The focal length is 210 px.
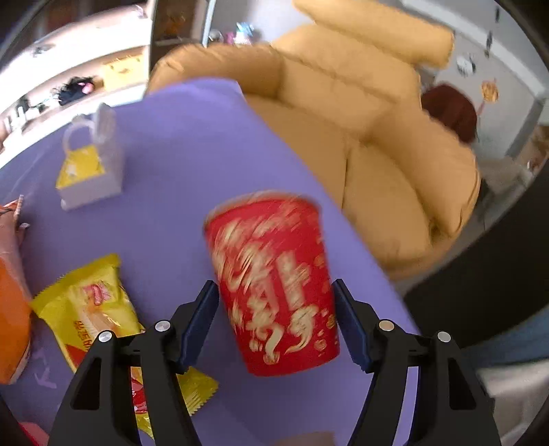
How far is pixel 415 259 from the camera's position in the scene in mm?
268

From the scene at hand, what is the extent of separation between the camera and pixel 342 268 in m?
0.164

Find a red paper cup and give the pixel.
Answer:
(274, 282)

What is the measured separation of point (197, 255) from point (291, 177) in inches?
4.74

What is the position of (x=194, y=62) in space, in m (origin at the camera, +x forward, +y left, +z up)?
(0.310, 0.163, 0.345)

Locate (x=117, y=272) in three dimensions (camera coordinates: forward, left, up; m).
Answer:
(0.106, 0.100, -0.026)

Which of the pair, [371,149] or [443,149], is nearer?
[443,149]

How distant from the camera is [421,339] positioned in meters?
0.066

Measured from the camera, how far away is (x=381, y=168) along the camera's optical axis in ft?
1.153

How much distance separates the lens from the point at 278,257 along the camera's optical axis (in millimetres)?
88

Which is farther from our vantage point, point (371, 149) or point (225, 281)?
point (371, 149)

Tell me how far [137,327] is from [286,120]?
1.509 ft

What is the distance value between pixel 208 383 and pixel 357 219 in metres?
0.268

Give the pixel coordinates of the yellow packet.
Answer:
(93, 302)

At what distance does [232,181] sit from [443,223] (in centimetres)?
31.8

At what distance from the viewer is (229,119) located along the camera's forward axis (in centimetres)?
24.7

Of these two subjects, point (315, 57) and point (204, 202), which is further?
point (315, 57)

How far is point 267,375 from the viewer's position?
7.8 centimetres

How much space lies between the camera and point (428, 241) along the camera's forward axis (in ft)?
0.885
